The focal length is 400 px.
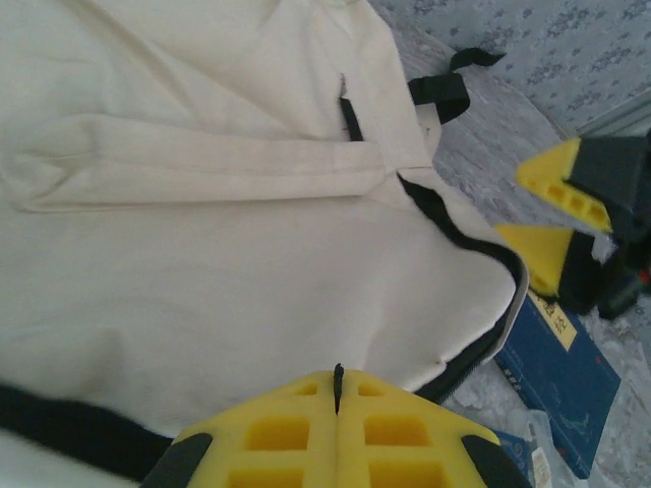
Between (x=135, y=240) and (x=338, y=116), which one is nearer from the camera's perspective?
(x=135, y=240)

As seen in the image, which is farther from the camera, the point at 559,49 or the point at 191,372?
the point at 559,49

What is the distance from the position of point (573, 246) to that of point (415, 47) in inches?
11.73

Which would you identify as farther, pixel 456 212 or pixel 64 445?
pixel 456 212

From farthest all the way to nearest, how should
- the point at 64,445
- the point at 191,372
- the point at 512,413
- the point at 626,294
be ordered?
the point at 512,413 → the point at 626,294 → the point at 191,372 → the point at 64,445

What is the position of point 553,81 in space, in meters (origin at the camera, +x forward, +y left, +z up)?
(0.594, -0.336, 0.245)

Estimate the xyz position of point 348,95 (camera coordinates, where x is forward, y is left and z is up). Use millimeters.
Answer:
(315, -14, 118)

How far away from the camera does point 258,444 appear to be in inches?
2.80

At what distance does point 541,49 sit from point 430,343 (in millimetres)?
501

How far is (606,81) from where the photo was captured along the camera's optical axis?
0.598m

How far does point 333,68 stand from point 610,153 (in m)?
0.198

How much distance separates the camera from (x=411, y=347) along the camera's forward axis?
226 millimetres

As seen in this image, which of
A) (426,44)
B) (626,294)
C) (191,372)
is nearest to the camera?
(191,372)

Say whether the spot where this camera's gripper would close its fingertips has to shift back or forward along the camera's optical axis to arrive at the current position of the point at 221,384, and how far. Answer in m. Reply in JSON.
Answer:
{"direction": "forward", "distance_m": 0.097}

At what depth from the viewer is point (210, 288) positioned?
0.215m

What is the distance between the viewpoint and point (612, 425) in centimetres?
43.4

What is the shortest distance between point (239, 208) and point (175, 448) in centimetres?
19.6

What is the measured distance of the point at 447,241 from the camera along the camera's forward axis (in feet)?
0.976

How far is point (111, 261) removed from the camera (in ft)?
0.657

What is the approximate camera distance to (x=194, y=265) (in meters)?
0.218

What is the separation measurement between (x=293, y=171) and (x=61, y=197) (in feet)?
0.421

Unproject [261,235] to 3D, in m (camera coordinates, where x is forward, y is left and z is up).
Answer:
(0.245, 0.042, 0.006)

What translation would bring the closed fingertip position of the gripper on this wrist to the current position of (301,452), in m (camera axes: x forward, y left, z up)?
(-0.034, 0.006, 0.004)

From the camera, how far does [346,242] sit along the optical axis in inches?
10.71

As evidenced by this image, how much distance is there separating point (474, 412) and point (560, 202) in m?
0.186

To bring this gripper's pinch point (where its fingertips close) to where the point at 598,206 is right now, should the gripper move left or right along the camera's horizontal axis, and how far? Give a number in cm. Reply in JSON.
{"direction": "right", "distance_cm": 14.9}

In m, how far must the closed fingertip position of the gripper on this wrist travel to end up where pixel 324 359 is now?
0.121
